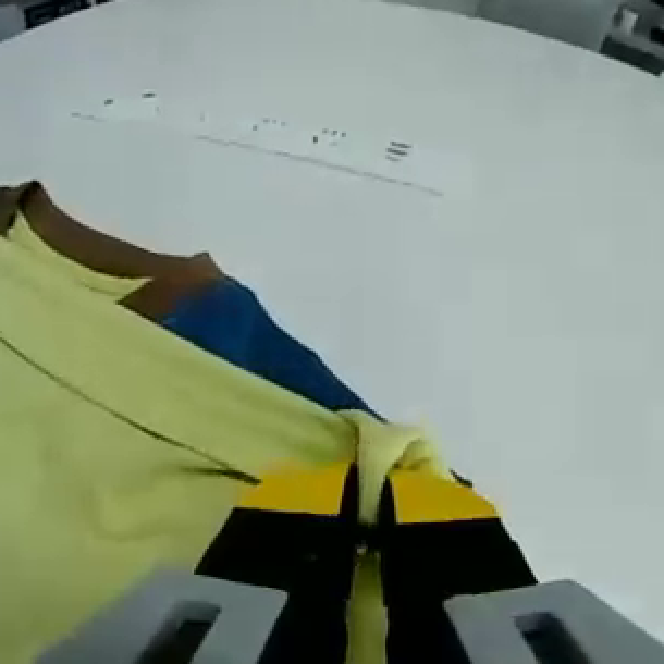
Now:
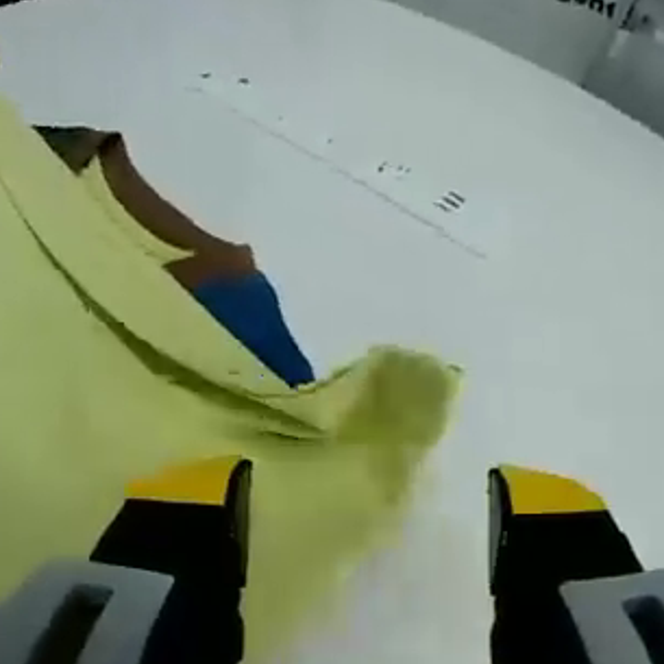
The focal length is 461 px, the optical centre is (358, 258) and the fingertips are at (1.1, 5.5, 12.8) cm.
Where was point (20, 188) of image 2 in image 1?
out of view
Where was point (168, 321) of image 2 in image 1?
[141, 367]
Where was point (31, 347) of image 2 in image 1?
[8, 442]
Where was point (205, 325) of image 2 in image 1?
[182, 355]
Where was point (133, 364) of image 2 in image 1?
[113, 424]
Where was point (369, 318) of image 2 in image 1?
[345, 293]
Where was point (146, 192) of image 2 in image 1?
[81, 231]
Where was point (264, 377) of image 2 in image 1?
[270, 390]
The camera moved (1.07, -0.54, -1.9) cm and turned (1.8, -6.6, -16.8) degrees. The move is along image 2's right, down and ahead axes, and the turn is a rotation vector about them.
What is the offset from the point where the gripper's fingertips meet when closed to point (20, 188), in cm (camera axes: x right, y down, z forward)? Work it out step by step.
Match in image 1: out of view, so can't triangulate
Depth by eye: about 19.4 cm
Right of the camera: about -17.9 cm
Down from the camera: about -3.7 cm
From the fingertips = (right, down, depth) - fingertips = (-17.9, -3.7, 19.4) - (1.1, 5.5, 12.8) = (-19.0, -9.2, 6.6) cm
Would the fingertips close on that exact spot? no
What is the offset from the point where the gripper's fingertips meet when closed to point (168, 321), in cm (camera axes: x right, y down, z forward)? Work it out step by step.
Match in image 1: (141, 367)
Lens distortion: too large to triangulate
Depth by eye: about 16.4 cm
Right of the camera: about -7.2 cm
Down from the camera: about 2.4 cm
From the fingertips = (right, down, depth) - fingertips = (-7.2, 2.4, 16.4) - (1.1, 5.5, 12.8) = (-8.3, -3.1, 3.6) cm
Would the fingertips close on that exact spot? no
